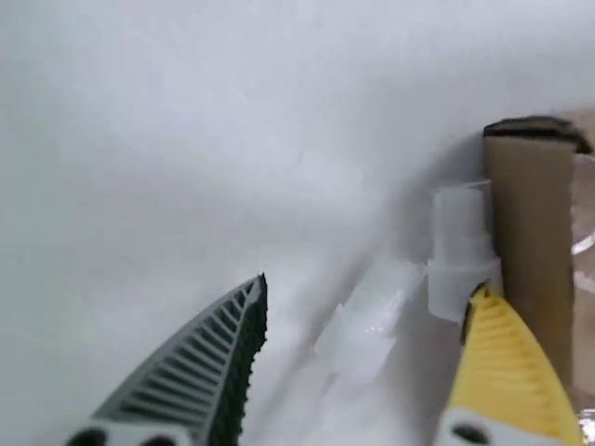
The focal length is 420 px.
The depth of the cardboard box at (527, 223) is 114 millimeters.
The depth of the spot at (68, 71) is 134 millimeters.
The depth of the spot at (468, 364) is 92 millimeters.
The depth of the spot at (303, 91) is 134 millimeters.
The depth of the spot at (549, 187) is 104 millimeters.
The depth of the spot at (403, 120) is 135 millimeters.
